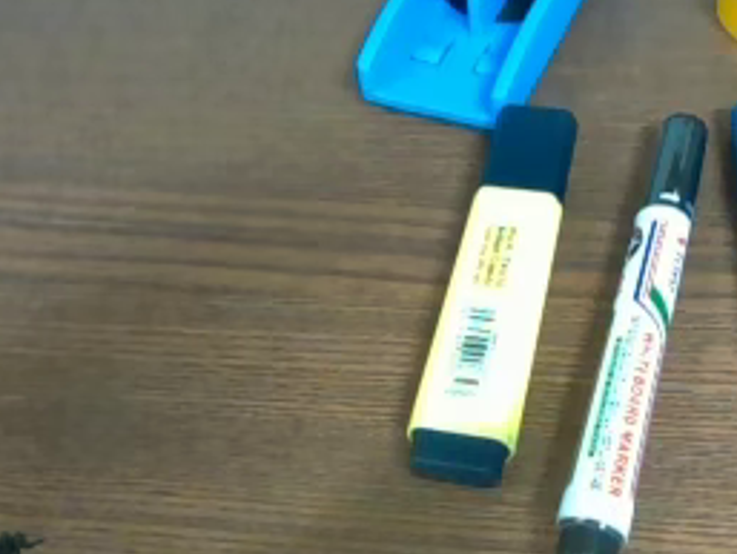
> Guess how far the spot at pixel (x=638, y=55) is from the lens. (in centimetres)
30.9
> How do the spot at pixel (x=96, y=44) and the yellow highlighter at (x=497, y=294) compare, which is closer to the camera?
yellow highlighter at (x=497, y=294)
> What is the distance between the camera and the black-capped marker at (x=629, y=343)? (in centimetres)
22.4
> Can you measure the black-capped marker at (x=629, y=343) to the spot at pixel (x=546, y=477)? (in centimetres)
3.9
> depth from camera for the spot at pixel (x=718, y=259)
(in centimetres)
25.2
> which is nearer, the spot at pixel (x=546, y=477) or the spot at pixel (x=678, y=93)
spot at pixel (x=546, y=477)
